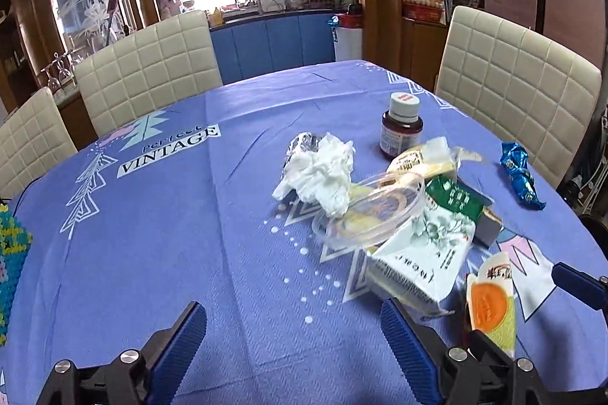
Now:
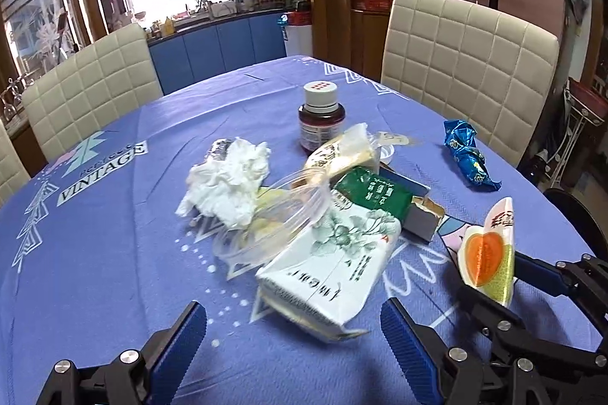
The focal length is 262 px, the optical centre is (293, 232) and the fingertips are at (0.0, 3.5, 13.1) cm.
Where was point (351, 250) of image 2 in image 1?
[440, 244]
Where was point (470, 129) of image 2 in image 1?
[523, 152]
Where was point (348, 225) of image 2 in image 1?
[436, 224]
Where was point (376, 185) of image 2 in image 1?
[456, 192]
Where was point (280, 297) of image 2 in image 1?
[388, 277]
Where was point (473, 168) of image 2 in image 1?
[525, 187]
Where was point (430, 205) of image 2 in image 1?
[493, 215]
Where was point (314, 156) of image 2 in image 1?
[398, 160]
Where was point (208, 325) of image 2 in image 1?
[300, 304]
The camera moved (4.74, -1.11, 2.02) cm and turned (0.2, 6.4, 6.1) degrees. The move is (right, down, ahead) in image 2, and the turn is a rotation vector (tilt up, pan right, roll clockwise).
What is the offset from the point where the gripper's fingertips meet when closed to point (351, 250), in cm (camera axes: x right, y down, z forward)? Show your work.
Match in image 1: (440, 244)
Lens distortion: too large to triangulate
Depth ~ 14.4 cm
Right of the camera = (x - centre x) * depth / focal length = (351 - 293) * 14.4 / 262 = 3.2 cm
Down from the camera = (y - centre y) * depth / focal length = (250 - 232) * 14.4 / 262 = 1.0 cm
From the fingertips = (right, down, depth) - fingertips = (3.2, 1.0, 14.4) - (0.0, 3.5, 13.1) = (3.2, -2.5, 1.3) cm
Between the fingers? no
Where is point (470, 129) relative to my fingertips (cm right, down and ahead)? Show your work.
Match in image 1: (523, 152)
Lens distortion: too large to triangulate
Depth ~ 21.8 cm
Right of the camera ~ 18.9 cm
Down from the camera ~ -11.0 cm
From the fingertips = (right, down, depth) - fingertips = (18.9, -11.0, 21.8) - (0.0, 3.5, 13.1) = (18.9, -14.5, 8.7) cm
Between the fingers? no
